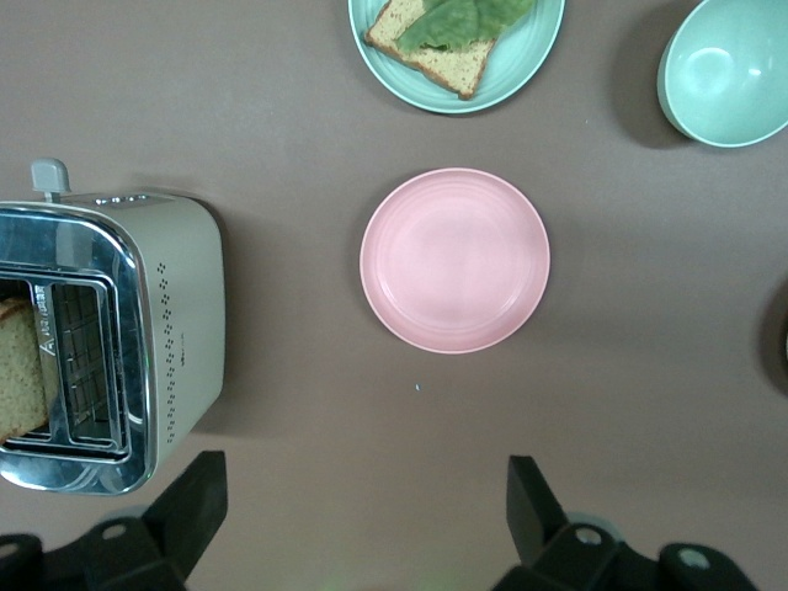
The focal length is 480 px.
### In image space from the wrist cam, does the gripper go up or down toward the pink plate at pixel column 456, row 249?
Up

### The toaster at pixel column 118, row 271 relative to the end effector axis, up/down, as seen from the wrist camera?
Up: 67 mm

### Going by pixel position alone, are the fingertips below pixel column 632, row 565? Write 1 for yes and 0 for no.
0

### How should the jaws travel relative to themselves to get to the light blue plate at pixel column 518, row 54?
Right: 127 mm, up: 274 mm and forward: 320 mm

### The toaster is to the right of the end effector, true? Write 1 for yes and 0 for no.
0

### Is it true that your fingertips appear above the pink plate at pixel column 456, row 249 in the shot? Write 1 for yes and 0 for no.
0

